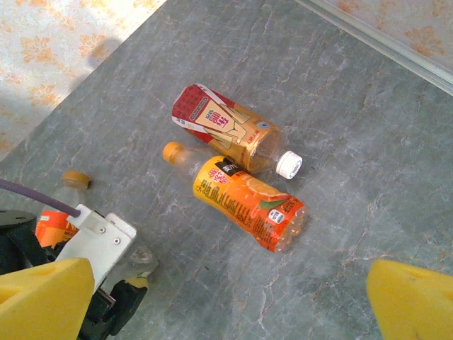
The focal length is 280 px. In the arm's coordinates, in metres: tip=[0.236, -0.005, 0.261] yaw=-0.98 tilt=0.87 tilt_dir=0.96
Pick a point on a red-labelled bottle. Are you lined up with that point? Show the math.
Red-labelled bottle: pixel (223, 131)
Where the gripper would land if lowered vertically: (316, 266)
Gap right in the picture ≈ -0.085 m
Gap up in the picture ≈ 0.155 m
Picture right, in the arm's axes = (cos(yaw), sin(yaw)) = (cos(-0.98), sin(-0.98)) = (0.557, -0.830)
Picture up, in the arm's axes = (-sin(yaw), cos(yaw)) = (0.830, 0.557)
Move = gap right × picture right + gap up × picture up = -0.085 × (0.557, -0.830) + 0.155 × (0.830, 0.557) = (0.081, 0.157) m
New position = tip + move = (0.236, -0.005) + (0.081, 0.157) = (0.317, 0.152) m
Length of the move = √(0.081² + 0.157²) = 0.177 m
Lined up (within 0.02 m)? 0.177 ≥ 0.02, so no
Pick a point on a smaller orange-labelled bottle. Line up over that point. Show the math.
Smaller orange-labelled bottle: pixel (55, 216)
Where the gripper would land if lowered vertically: (316, 266)
Gap right in the picture ≈ -0.351 m
Gap up in the picture ≈ 0.068 m
Picture right, in the arm's axes = (cos(yaw), sin(yaw)) = (cos(-0.98), sin(-0.98)) = (0.557, -0.830)
Picture up, in the arm's axes = (-sin(yaw), cos(yaw)) = (0.830, 0.557)
Move = gap right × picture right + gap up × picture up = -0.351 × (0.557, -0.830) + 0.068 × (0.830, 0.557) = (-0.139, 0.329) m
New position = tip + move = (0.236, -0.005) + (-0.139, 0.329) = (0.097, 0.324) m
Length of the move = √((-0.139)² + 0.329²) = 0.357 m
Lined up before moving (within 0.02 m)? 0.357 ≥ 0.02, so no
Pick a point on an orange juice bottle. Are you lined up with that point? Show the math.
Orange juice bottle: pixel (248, 202)
Where the gripper would land if lowered vertically: (316, 266)
Gap right in the picture ≈ -0.058 m
Gap up in the picture ≈ 0.066 m
Picture right, in the arm's axes = (cos(yaw), sin(yaw)) = (cos(-0.98), sin(-0.98)) = (0.557, -0.830)
Picture up, in the arm's axes = (-sin(yaw), cos(yaw)) = (0.830, 0.557)
Move = gap right × picture right + gap up × picture up = -0.058 × (0.557, -0.830) + 0.066 × (0.830, 0.557) = (0.022, 0.085) m
New position = tip + move = (0.236, -0.005) + (0.022, 0.085) = (0.258, 0.080) m
Length of the move = √(0.022² + 0.085²) = 0.088 m
Lined up (within 0.02 m)? 0.088 ≥ 0.02, so no
